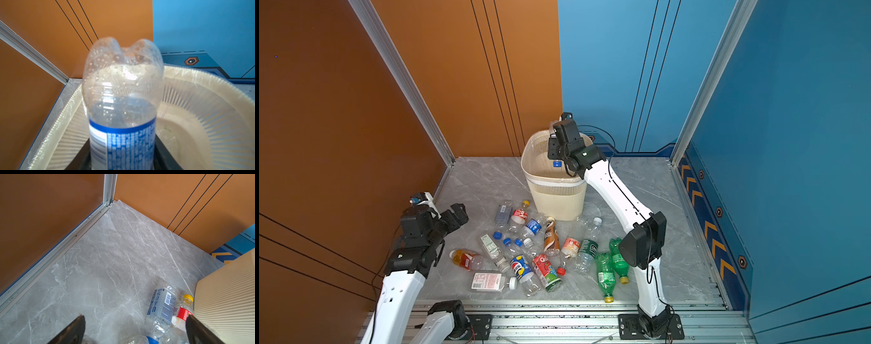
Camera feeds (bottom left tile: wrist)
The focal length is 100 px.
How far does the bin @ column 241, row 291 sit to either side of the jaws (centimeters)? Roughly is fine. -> 26 centimeters right
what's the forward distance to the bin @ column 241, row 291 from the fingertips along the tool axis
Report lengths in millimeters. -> Approx. 131 millimeters
